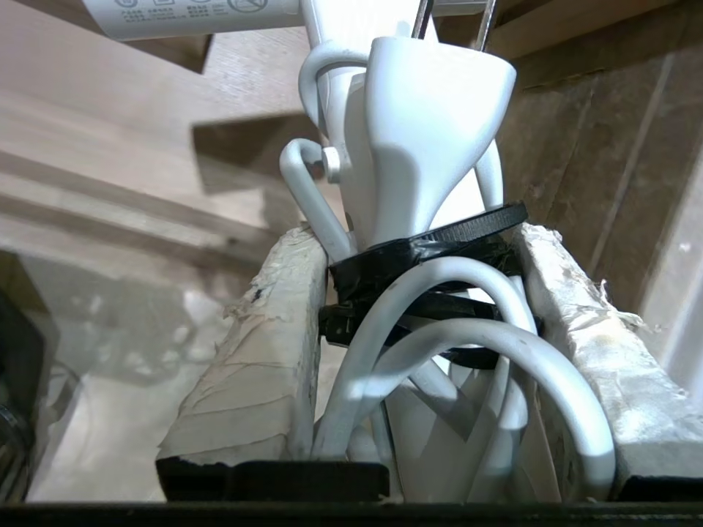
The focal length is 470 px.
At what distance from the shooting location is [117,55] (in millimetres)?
488

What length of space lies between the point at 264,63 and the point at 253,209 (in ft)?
0.53

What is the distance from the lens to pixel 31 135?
485mm

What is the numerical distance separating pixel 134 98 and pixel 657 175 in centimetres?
49.1

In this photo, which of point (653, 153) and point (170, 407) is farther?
point (170, 407)

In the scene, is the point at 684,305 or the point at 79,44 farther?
the point at 79,44

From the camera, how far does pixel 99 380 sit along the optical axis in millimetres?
804

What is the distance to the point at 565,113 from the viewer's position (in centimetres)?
44.8

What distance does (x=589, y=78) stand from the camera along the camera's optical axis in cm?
42.7

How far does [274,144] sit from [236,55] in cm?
9.9

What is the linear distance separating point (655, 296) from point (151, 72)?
507mm

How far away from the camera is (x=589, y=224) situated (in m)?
0.38

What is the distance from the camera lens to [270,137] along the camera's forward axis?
0.54 m

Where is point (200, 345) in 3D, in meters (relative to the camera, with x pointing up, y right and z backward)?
(-0.139, -0.255, -0.819)

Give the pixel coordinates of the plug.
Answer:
(424, 124)

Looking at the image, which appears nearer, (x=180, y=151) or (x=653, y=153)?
(x=653, y=153)

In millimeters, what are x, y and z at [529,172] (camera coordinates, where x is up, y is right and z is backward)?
(97, 189, -486)

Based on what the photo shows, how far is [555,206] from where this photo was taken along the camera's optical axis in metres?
0.43
